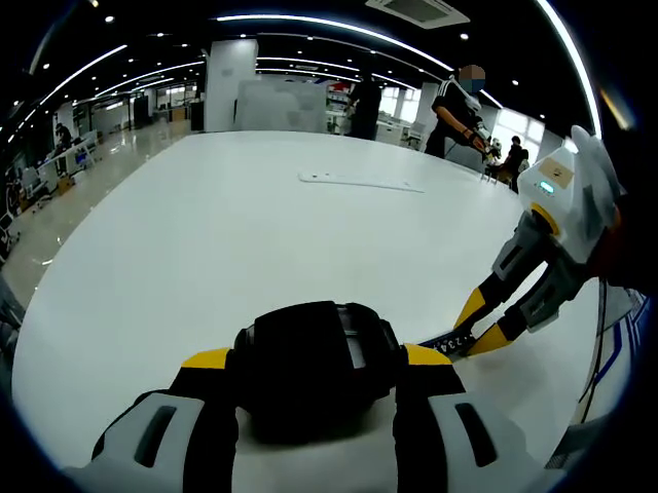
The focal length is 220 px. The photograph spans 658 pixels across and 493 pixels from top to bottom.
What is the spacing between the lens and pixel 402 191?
45.4cm

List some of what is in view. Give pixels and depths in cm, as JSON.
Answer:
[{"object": "person", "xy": [455, 113], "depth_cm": 97.6}, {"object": "black tape measure case", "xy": [317, 365], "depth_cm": 7.0}]

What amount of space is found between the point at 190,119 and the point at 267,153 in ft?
16.042

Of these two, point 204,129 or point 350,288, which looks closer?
point 350,288

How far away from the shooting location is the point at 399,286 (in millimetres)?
224

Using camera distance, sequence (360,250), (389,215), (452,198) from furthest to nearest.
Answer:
(452,198), (389,215), (360,250)

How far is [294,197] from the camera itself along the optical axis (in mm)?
345

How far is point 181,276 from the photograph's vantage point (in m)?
0.188

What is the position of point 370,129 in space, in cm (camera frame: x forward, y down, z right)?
(250.2, -156.0, 62.1)

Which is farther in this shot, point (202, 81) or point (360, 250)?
point (202, 81)

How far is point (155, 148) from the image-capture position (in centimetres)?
295.1

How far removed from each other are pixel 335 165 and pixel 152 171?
0.473 metres

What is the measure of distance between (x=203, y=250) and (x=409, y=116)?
6.430m

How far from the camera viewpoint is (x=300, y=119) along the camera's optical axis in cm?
89.3

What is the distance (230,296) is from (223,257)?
5.5 cm

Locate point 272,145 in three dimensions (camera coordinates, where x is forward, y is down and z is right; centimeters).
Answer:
(61.1, -32.2, -15.6)

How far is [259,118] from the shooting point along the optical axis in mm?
830

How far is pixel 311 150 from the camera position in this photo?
605 mm
